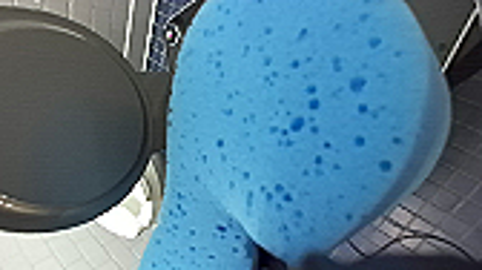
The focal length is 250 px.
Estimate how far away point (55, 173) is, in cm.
13.9
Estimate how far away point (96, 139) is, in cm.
15.4
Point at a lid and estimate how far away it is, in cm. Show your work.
Location: (76, 124)
Edges: (74, 24), (74, 222)
Apparent size = 222 − 24 = 198 px
Real size ≈ 11.9 cm
Distance = focal length × real size / apparent size = 250 × 11.9 / 198 = 15.0 cm
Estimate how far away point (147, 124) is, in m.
0.188
